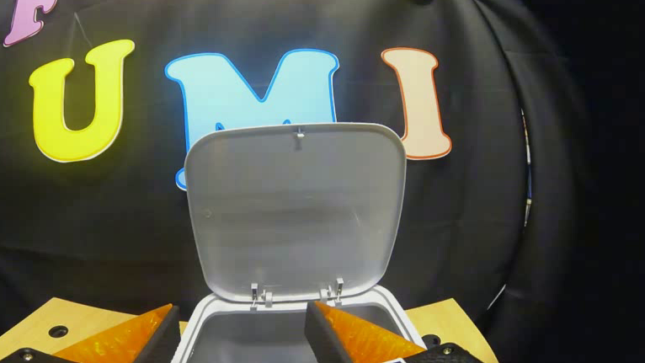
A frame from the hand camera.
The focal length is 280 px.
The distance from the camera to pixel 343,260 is 27 cm.
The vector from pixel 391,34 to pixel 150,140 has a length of 61 cm.
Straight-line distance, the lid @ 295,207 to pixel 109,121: 45 cm.
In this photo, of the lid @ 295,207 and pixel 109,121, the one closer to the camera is the lid @ 295,207.
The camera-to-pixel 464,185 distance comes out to 66 cm.
